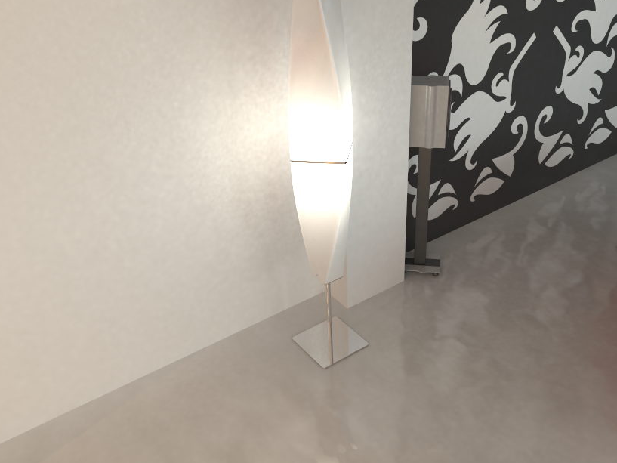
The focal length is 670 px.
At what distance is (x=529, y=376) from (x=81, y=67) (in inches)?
91.3

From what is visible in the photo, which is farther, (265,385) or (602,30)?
(602,30)

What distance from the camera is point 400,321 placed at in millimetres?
3450

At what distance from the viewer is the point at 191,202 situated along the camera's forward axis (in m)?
2.95

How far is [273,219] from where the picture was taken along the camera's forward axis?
326 centimetres

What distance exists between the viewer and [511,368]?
312 centimetres

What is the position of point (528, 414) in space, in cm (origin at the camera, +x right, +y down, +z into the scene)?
(95, 79, 289)

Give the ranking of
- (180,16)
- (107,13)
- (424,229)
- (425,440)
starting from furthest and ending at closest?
(424,229)
(425,440)
(180,16)
(107,13)

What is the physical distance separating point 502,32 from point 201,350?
2338 millimetres

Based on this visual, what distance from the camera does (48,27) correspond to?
2.31m

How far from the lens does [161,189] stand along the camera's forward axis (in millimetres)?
2834

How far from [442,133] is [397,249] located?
2.22 feet

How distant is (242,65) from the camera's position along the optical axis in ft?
9.21

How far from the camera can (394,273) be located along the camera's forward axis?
367 cm

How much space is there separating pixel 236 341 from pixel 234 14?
1.58m

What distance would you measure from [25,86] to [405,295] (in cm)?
216

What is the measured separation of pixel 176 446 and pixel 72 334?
0.65 meters

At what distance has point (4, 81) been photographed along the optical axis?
2.30m

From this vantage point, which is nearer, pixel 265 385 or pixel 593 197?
pixel 265 385

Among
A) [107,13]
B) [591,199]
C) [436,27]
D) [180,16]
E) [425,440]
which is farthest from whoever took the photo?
[591,199]

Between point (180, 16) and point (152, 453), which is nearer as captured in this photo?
point (180, 16)

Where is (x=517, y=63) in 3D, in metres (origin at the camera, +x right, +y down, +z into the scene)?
(1.20, -0.96, 3.84)

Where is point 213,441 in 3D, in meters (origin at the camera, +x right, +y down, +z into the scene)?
(-0.40, 0.89, 2.85)
